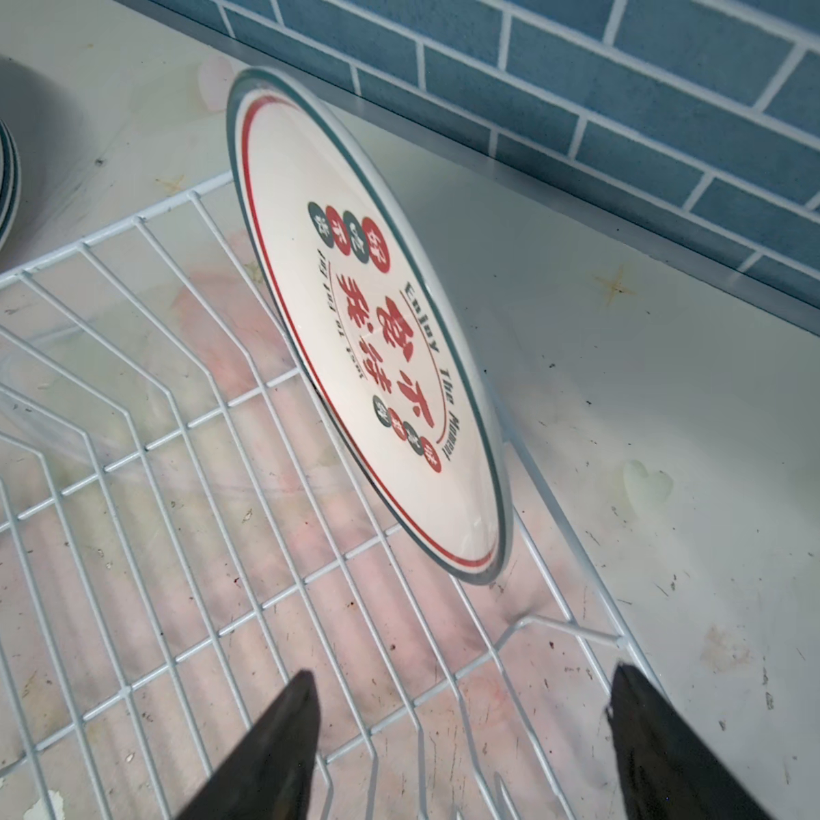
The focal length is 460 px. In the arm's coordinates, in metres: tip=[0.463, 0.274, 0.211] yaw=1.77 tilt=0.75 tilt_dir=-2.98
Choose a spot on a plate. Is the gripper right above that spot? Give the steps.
Plate: at (373, 331)
Where the gripper would land: (444, 613)
Offset right in the image ~ -0.034 m
Offset up in the image ~ 0.120 m
Image right, in the arm's axes = (cos(yaw), sin(yaw)) = (cos(1.77), sin(1.77)) = (-0.198, 0.980)
Image up, in the arm's axes = (-sin(yaw), cos(yaw)) = (-0.980, -0.198)
Move = offset right * image right + offset up * image up = -0.034 * (-0.198, 0.980) + 0.120 * (-0.980, -0.198) = (-0.111, -0.057) m
New position = tip + move = (0.463, 0.274) + (-0.111, -0.057) = (0.352, 0.217) m
Length of the move = sqrt((-0.111)**2 + (-0.057)**2) = 0.125 m
Lined up (within 0.02 m)? 0.125 >= 0.02, so no
